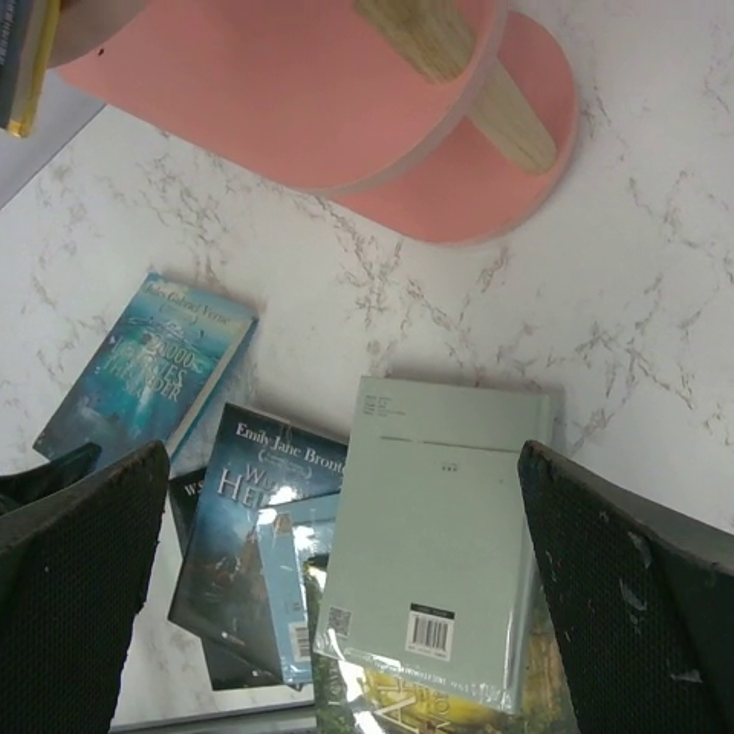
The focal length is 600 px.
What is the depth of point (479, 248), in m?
0.476
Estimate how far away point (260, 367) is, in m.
0.591
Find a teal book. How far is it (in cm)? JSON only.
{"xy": [147, 383], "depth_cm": 58.4}
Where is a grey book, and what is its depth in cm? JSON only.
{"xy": [430, 589], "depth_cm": 42.7}
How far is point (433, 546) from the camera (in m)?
0.433
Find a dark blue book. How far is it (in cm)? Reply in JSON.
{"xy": [266, 462], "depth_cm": 53.8}
